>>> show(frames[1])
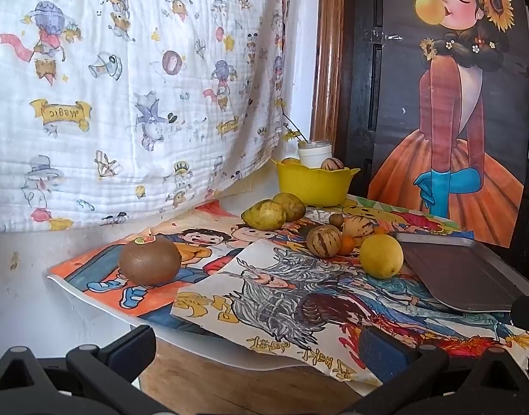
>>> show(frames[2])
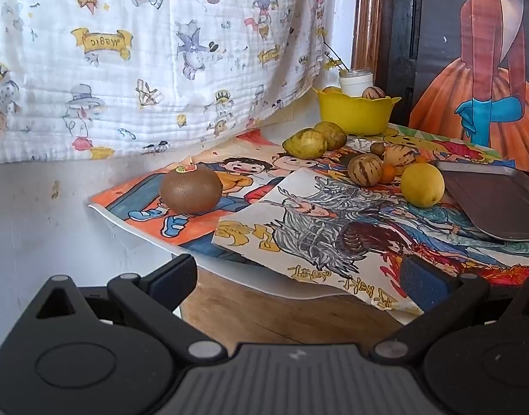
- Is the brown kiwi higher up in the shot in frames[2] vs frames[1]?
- Yes.
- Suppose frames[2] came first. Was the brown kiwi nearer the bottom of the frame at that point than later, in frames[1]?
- No.
